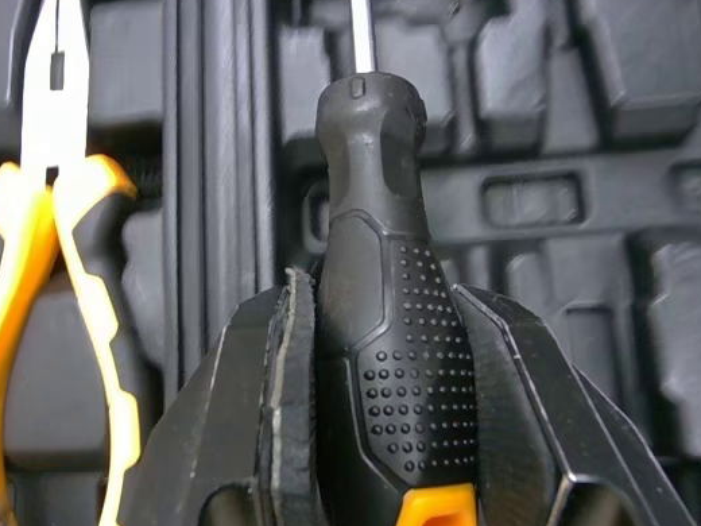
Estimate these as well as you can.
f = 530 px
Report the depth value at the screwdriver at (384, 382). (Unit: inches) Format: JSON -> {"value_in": 3.0}
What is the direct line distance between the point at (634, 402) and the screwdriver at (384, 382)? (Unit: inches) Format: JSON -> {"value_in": 3.0}
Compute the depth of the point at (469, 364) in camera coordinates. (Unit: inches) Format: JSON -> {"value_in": 3.2}
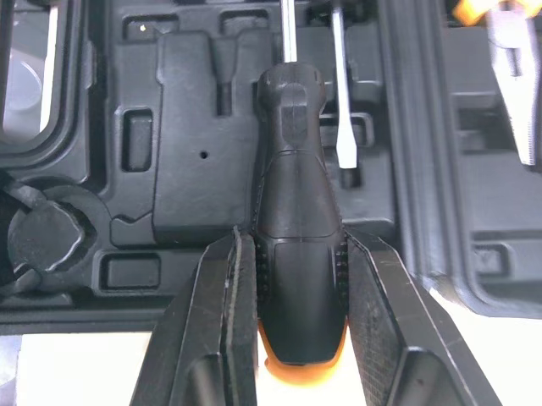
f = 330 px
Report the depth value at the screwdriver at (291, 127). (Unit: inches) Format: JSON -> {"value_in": 3.5}
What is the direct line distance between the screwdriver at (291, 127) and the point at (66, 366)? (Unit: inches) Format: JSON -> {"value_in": 5.6}
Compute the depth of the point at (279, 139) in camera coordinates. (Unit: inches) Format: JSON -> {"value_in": 3.5}
